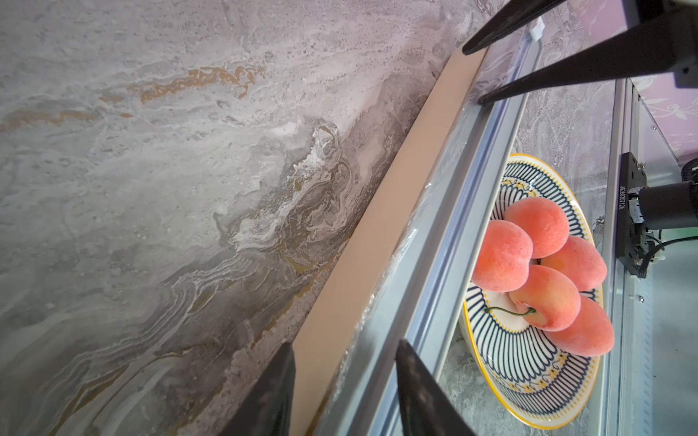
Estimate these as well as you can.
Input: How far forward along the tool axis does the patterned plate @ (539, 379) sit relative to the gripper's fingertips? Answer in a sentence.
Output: Only counting the approach direction, the patterned plate @ (539, 379) is forward of the fingertip plane by 6.8 centimeters.
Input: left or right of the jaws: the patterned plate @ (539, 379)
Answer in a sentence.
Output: In the photo, the patterned plate @ (539, 379) is found to the right of the gripper.
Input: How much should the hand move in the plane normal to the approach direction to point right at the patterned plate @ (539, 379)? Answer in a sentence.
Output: To center the patterned plate @ (539, 379) on the tool axis, the gripper moves 17.0 centimeters to the right and 13.1 centimeters down.
